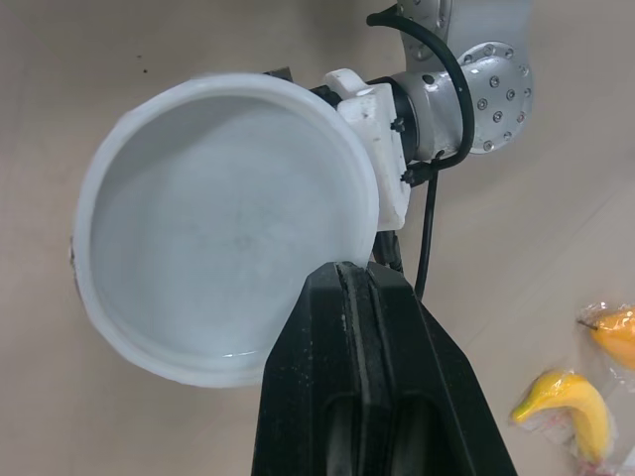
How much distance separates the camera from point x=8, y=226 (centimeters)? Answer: 18.9 cm
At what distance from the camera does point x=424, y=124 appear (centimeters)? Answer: 18.3 cm
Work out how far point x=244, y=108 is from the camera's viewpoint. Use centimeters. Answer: 8.9 cm
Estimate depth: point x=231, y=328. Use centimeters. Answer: 10.7 cm
